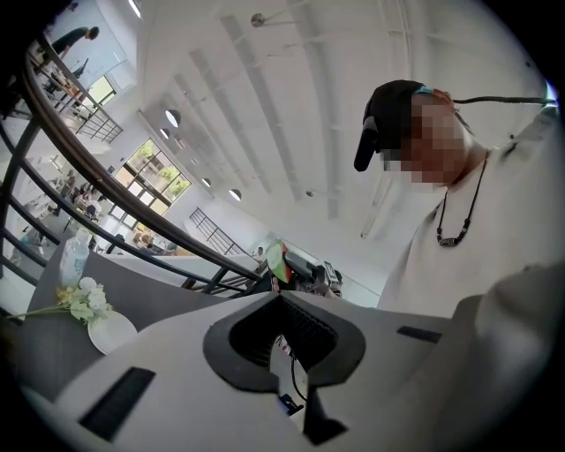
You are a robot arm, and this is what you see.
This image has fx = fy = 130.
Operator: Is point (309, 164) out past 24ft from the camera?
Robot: no
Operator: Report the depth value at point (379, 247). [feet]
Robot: 10.9ft
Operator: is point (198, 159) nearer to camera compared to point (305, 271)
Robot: no
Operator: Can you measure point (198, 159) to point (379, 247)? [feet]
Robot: 26.0ft
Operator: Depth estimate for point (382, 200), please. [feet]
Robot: 7.0ft
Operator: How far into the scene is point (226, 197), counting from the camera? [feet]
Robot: 21.6ft
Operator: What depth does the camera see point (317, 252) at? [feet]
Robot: 12.9ft
